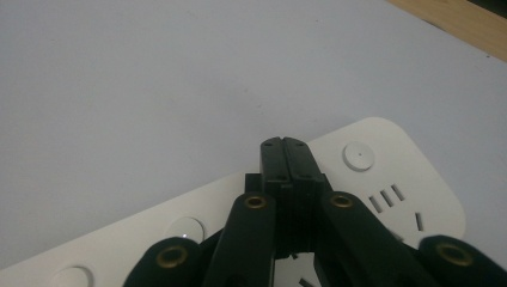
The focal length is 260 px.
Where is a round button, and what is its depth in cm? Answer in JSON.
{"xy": [359, 157], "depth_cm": 12.0}
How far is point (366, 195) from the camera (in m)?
0.11
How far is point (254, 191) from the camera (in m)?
0.08
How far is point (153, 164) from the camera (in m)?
0.14
